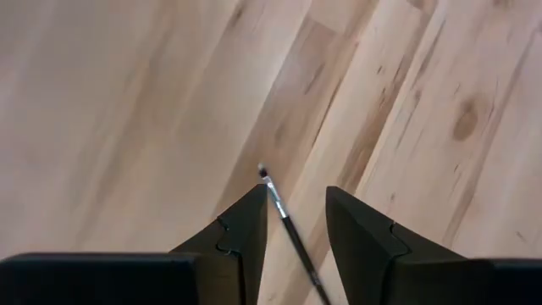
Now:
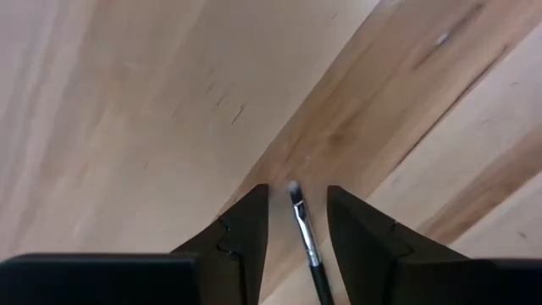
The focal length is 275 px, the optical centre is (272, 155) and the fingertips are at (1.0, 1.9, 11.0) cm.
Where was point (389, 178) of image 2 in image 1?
[310, 156]
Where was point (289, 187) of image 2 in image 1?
[258, 167]
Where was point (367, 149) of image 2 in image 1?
[295, 138]
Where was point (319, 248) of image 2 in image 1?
[287, 204]
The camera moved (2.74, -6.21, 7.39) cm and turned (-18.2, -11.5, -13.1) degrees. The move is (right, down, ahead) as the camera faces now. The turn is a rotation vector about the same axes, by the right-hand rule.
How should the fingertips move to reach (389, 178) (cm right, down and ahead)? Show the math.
Same point in image 1: (310, 156)
Lens distortion: small
Without the rotation = (310, 156) rotated by (18.2, 11.5, 13.1) degrees = (381, 80)
Shift in y = 80 - 178 = -98 px
Pixels from centre = 80 - 155 = -75 px
Depth = (focal length × move down - pixels from centre × move ahead) / shift = (275 × (-6.21) - (-75) × 7.39) / (-98) = (-1707.75 - (-554.25)) / (-98) = -1153.5 / (-98) = 11.8 cm
Right of the camera = (x - centre x) × depth / focal length = (389 - 272) × 11.8 / 275 = 5.0 cm
Down from the camera = (y - centre y) × depth / focal length = (178 - 155) × 11.8 / 275 = 1.0 cm
Offset = (right, down, depth) - fingertips = (5.0, 1.0, 11.8) - (1.0, 1.9, 11.0) = (4.0, -0.9, 0.8) cm
If I closed now, would that point be between the fingertips? maybe
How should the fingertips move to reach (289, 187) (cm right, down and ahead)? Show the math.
Same point in image 1: (258, 167)
Lens distortion: small
Without the rotation = (258, 167) rotated by (18.2, 11.5, 13.1) degrees = (322, 81)
Shift in y = 81 - 187 = -106 px
Pixels from centre = 81 - 155 = -74 px
Depth = (focal length × move down - pixels from centre × move ahead) / shift = (275 × (-6.21) - (-74) × 7.39) / (-106) = (-1707.75 - (-546.86)) / (-106) = -1160.89 / (-106) = 11.0 cm
Right of the camera = (x - centre x) × depth / focal length = (289 - 272) × 11.0 / 275 = 0.7 cm
Down from the camera = (y - centre y) × depth / focal length = (187 - 155) × 11.0 / 275 = 1.3 cm
Offset = (right, down, depth) - fingertips = (0.7, 1.3, 11.0) - (1.0, 1.9, 11.0) = (-0.3, -0.6, 0.0) cm
If I closed now, would that point be between the fingertips? yes
